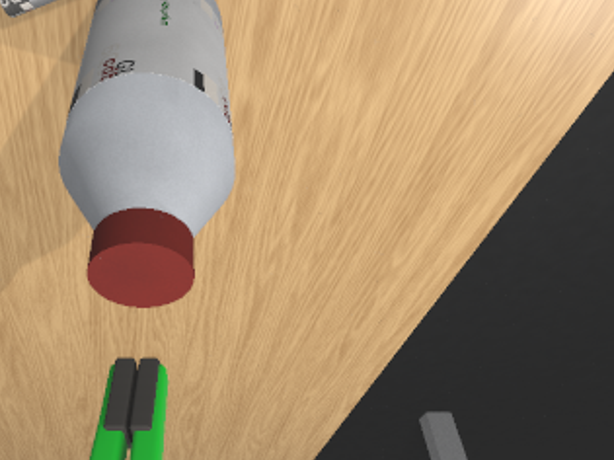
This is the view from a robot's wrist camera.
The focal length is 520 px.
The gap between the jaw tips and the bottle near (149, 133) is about 7 centimetres.
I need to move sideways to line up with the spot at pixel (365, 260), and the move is 12 centimetres right.
